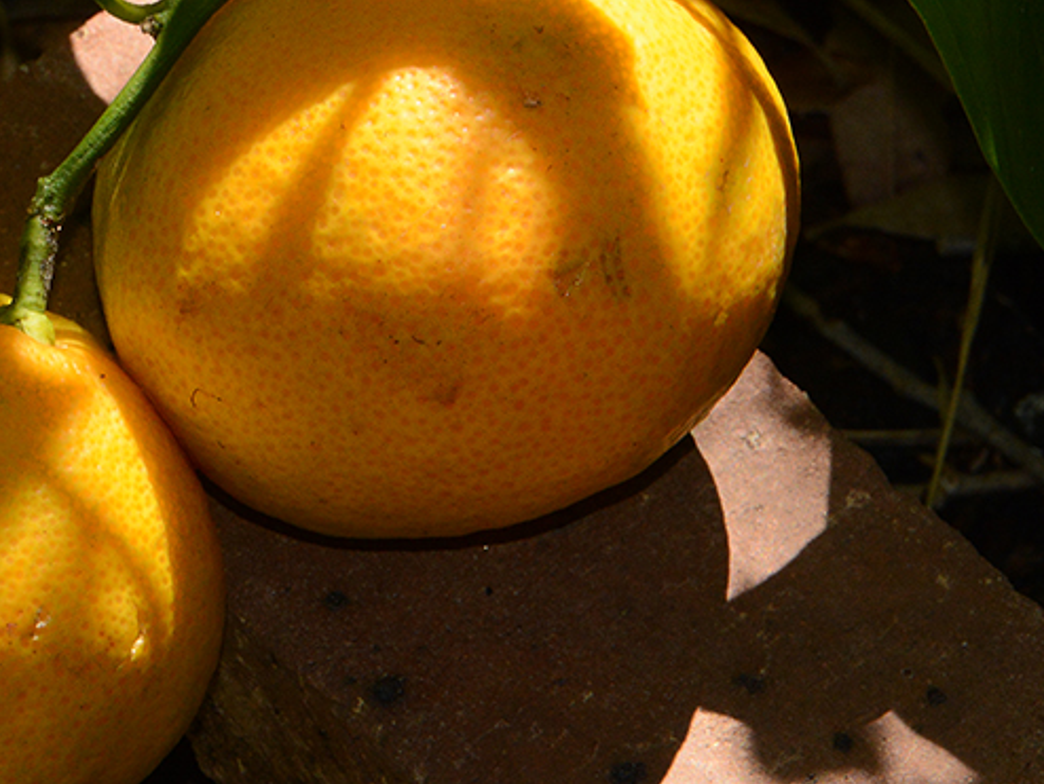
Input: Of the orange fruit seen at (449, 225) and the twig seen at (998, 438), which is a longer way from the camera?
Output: the twig
